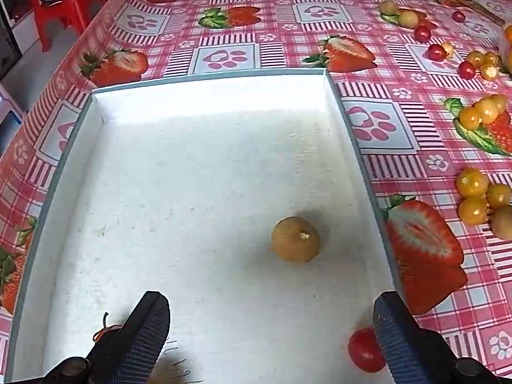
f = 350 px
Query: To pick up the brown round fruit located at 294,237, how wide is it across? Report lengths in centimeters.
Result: about 2.7 cm
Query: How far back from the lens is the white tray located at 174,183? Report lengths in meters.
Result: about 0.246 m
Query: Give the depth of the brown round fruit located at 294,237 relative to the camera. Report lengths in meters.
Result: about 0.190 m
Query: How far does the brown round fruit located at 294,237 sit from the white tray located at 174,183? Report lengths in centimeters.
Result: about 10.5 cm
